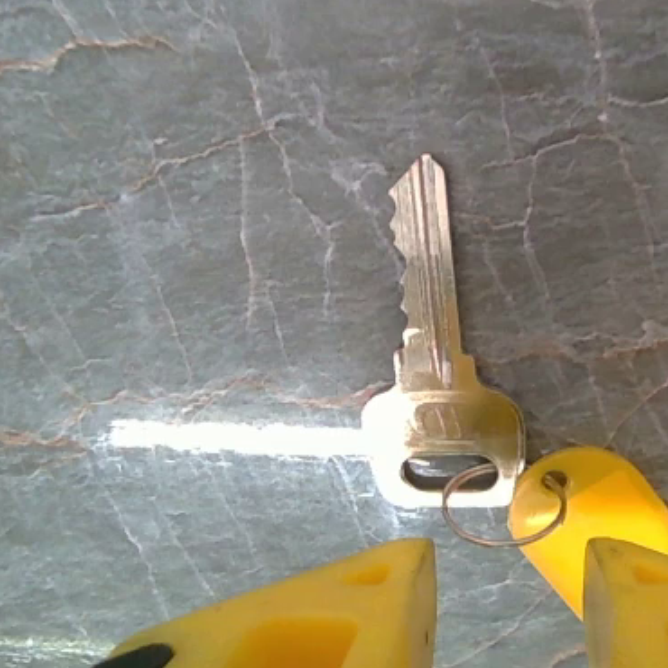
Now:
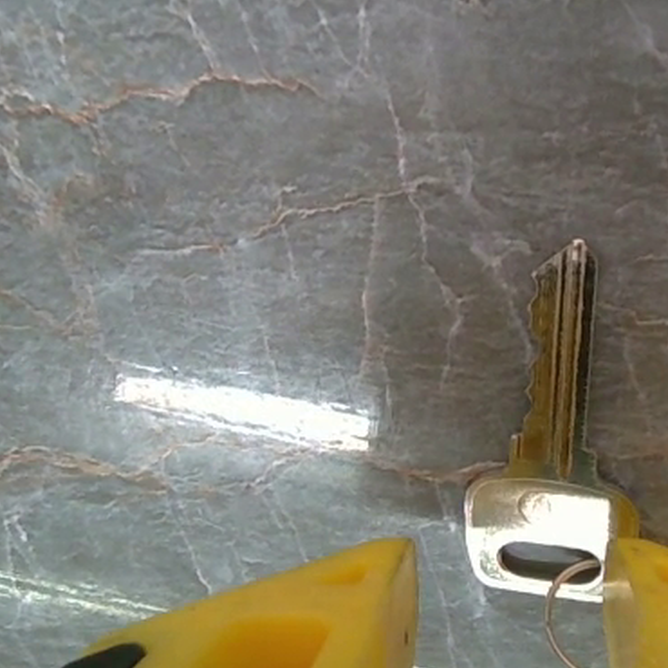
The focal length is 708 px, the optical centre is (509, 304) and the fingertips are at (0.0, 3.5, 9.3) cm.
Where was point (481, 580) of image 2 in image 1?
[392, 502]
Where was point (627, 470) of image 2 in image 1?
[508, 373]
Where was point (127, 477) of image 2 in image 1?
[47, 444]
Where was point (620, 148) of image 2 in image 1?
[450, 65]
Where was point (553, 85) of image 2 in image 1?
[381, 14]
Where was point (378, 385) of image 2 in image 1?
[267, 320]
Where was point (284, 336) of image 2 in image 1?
[175, 284]
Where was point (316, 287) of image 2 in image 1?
[198, 232]
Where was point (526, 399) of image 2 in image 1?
[403, 315]
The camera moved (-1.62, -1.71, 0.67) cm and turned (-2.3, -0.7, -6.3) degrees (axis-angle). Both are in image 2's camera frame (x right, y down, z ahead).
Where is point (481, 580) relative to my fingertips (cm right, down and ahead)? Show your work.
Match in image 1: (392, 502)
Lens distortion: small
Without the rotation = (392, 502) rotated by (2.3, 0.7, 6.3) degrees = (383, 458)
Parallax in y = 458 - 580 = -122 px
Pixels from centre = 458 - 304 = 154 px
Depth = (focal length * move down - pixels from centre * move ahead) / parallax = (708 * (-1.71) - 154 * 0.67) / (-122) = (-1210.68 - 103.18) / (-122) = -1313.86 / (-122) = 10.8 cm
Right of the camera = (x - centre x) * depth / focal length = (481 - 509) * 10.8 / 708 = -0.4 cm
Down from the camera = (y - centre y) * depth / focal length = (580 - 304) * 10.8 / 708 = 4.2 cm
From the fingertips = (right, down, depth) - fingertips = (-0.4, 4.2, 10.8) - (0.0, 3.5, 9.3) = (-0.4, 0.7, 1.5) cm
Between the fingers? maybe
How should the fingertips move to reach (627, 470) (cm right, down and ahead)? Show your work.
Match in image 1: (508, 373)
Lens distortion: small
Without the rotation = (508, 373) rotated by (2.3, 0.7, 6.3) degrees = (511, 344)
Parallax in y = 344 - 470 = -126 px
Pixels from centre = 344 - 304 = 40 px
Depth = (focal length * move down - pixels from centre * move ahead) / parallax = (708 * (-1.71) - 40 * 0.67) / (-126) = (-1210.68 - 26.8) / (-126) = -1237.48 / (-126) = 9.8 cm
Right of the camera = (x - centre x) * depth / focal length = (627 - 509) * 9.8 / 708 = 1.6 cm
Down from the camera = (y - centre y) * depth / focal length = (470 - 304) * 9.8 / 708 = 2.3 cm
From the fingertips = (right, down, depth) - fingertips = (1.6, 2.3, 9.8) - (0.0, 3.5, 9.3) = (1.6, -1.2, 0.5) cm
Between the fingers? maybe
